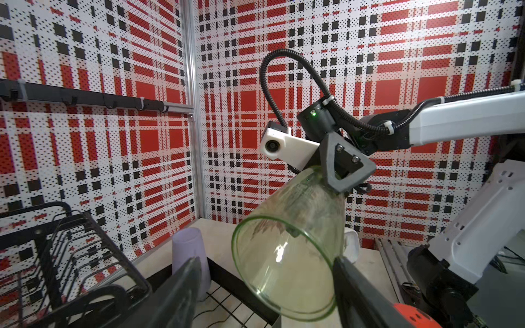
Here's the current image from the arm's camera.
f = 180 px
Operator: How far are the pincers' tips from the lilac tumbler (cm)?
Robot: Approx. 36.8 cm
